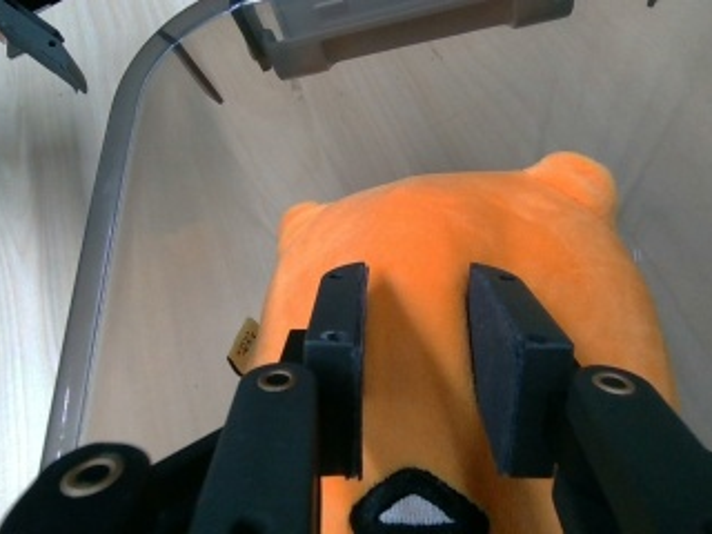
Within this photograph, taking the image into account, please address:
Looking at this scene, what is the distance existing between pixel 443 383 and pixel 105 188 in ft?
0.30

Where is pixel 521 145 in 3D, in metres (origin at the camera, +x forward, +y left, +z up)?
(0.240, -0.083, 0.061)

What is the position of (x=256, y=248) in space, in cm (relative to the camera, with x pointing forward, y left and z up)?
(25.9, 5.2, 1.0)

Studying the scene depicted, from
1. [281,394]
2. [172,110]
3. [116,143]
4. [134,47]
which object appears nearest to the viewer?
[281,394]

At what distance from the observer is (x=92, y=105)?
33.4 cm

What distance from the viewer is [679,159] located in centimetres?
21.7

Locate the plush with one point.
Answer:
(566, 256)

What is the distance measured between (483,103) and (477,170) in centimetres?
4.1

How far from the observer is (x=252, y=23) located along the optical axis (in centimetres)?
13.8

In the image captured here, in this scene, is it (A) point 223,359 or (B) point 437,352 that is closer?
(B) point 437,352

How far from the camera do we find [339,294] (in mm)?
91

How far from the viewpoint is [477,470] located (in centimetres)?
8.5

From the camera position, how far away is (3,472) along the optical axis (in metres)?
0.25

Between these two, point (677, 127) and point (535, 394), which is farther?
point (677, 127)

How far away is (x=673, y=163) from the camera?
0.22 metres

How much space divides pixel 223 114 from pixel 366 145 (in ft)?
0.32

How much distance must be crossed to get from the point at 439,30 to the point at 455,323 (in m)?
0.09

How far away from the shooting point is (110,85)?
33.7cm
